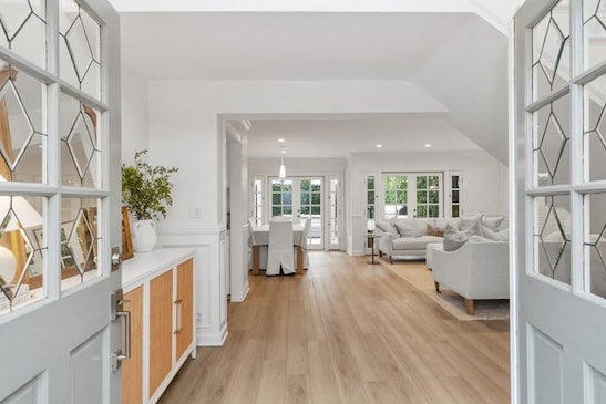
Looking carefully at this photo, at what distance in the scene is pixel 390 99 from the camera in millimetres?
3128

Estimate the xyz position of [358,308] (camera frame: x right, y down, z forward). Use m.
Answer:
(0.63, 1.21, 4.15)

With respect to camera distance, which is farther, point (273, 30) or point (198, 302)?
point (198, 302)

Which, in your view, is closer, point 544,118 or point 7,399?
point 7,399

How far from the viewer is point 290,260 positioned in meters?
6.19

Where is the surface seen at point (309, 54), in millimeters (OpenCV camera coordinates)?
(47, -1004, 2525)

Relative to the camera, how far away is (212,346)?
10.0ft

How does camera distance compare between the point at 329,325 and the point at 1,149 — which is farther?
the point at 329,325

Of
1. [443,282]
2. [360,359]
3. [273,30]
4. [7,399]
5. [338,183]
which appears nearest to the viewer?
[7,399]

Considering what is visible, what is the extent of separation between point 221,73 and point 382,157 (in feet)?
20.9

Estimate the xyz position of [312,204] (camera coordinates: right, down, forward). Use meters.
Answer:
(0.27, 0.06, 9.54)

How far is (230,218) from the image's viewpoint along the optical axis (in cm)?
463

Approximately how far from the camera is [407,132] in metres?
6.32

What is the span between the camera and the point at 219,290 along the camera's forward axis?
125 inches

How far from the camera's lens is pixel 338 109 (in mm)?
3144

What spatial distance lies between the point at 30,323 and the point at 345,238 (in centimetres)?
866

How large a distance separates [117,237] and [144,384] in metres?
1.03

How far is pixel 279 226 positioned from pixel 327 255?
2854 millimetres

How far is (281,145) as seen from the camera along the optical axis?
24.2ft

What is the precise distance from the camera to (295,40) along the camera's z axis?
2.29m

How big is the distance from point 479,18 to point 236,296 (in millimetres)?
3741

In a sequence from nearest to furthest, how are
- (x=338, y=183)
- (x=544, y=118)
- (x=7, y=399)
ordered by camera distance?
1. (x=7, y=399)
2. (x=544, y=118)
3. (x=338, y=183)

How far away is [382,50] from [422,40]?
267mm
